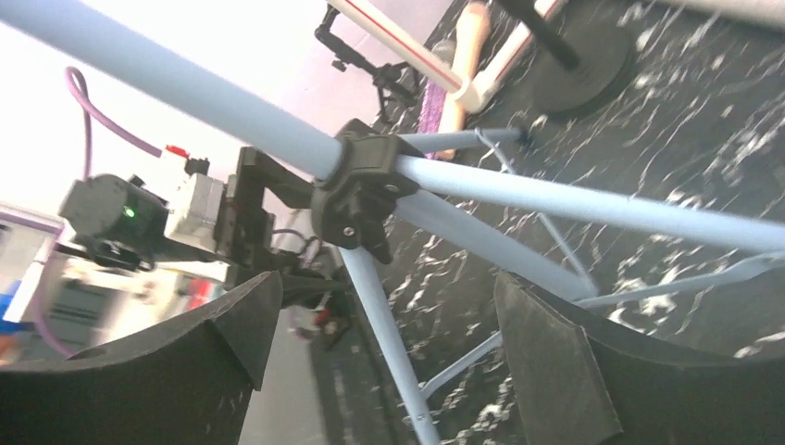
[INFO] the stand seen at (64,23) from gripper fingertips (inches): 5
